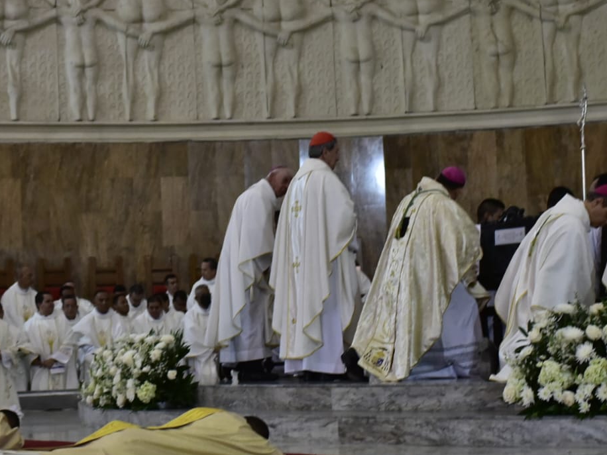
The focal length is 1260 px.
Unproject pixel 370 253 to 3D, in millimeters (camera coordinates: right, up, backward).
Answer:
(955, -383, -18212)

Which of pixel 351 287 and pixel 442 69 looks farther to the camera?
pixel 442 69

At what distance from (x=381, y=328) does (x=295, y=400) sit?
2.59 ft

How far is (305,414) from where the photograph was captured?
8401mm

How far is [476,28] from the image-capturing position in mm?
18465

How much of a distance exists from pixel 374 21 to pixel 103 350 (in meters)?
9.85

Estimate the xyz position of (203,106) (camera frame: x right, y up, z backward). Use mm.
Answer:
(-1467, 1764, -18376)

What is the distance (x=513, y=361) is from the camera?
24.8 feet

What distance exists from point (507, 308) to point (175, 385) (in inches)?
99.5

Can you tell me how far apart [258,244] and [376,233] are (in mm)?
8598

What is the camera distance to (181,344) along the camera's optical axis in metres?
9.68

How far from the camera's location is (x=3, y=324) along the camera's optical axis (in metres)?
13.5

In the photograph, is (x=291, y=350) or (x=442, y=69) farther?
(x=442, y=69)

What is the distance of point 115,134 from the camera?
18141 millimetres

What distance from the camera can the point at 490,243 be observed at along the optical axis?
1018cm

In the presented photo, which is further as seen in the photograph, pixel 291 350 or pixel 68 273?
pixel 68 273

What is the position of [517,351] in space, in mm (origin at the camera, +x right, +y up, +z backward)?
(1325, -771, -7909)

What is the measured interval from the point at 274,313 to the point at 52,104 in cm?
947

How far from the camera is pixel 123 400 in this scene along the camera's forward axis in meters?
9.47

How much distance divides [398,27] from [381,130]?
1524 millimetres

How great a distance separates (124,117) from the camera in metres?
18.2
